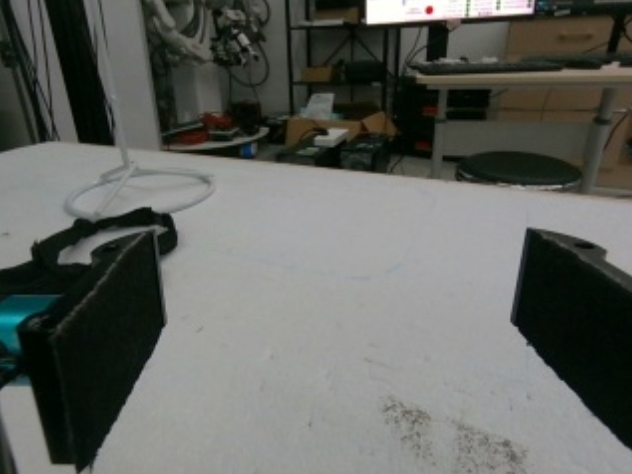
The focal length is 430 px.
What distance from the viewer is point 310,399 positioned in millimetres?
176

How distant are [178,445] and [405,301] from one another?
0.135m

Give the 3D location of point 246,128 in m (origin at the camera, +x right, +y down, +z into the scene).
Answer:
(-0.501, -0.777, 3.072)

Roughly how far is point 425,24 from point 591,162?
2.570ft

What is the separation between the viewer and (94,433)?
68mm

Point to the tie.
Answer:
(84, 241)

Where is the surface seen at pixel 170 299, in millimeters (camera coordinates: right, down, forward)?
(-83, 36, 243)

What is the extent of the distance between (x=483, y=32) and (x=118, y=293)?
3091mm

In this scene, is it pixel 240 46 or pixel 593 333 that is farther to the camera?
pixel 240 46

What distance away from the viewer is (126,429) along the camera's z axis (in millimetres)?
161

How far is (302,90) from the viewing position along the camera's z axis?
332.3cm

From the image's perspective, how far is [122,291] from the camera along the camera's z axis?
79 mm

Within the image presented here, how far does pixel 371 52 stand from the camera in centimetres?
313.4

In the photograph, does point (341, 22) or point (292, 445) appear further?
point (341, 22)

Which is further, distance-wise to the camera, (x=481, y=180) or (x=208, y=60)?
(x=208, y=60)

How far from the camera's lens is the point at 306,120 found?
264.9cm

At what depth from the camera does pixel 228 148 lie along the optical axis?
9.547 ft

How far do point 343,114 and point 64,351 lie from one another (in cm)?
285.9
